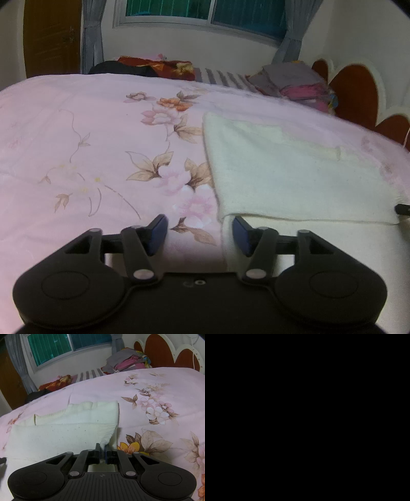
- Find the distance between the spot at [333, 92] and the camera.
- I'd say 115.4 centimeters.
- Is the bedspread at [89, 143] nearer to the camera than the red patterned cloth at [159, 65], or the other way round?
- The closer one is the bedspread.
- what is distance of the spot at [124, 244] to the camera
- I'd estimate 8.2 centimeters.
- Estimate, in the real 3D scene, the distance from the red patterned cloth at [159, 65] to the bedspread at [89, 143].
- I'd say 114.5 centimeters.
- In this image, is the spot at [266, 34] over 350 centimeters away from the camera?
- no
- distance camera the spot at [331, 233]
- 16.8 centimeters, roughly.
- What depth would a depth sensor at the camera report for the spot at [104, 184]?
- It's roughly 16.4 centimeters from the lens.
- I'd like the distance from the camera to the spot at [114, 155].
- The depth is 19.3 centimeters.
